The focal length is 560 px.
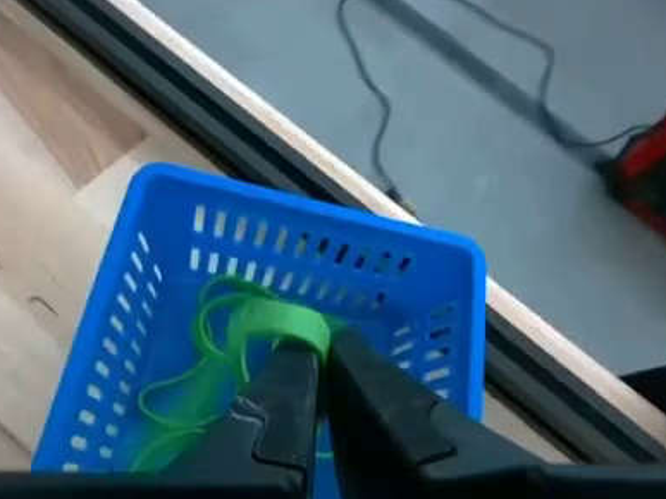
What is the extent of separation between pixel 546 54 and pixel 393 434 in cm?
168.9

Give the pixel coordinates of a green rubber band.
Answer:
(257, 324)

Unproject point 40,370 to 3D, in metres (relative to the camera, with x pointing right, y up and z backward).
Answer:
(-0.103, -0.043, -0.187)

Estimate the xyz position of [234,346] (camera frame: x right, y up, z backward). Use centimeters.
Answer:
(-3.4, -3.3, -18.7)

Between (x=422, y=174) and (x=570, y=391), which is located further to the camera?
(x=422, y=174)

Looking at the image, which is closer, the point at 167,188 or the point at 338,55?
the point at 167,188

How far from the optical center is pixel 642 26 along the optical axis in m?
1.71

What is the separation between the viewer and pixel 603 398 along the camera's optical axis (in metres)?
0.22

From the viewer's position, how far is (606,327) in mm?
1239

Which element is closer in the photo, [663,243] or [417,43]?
[663,243]

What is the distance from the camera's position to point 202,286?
207 mm

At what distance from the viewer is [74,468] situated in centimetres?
14.2

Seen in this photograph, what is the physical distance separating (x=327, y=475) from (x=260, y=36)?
1.32m

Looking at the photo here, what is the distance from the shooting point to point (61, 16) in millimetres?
238

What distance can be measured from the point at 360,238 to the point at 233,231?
0.139ft

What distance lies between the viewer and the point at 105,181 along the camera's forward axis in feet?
0.73

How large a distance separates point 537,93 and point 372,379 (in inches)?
61.37

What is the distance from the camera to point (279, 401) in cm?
7.3
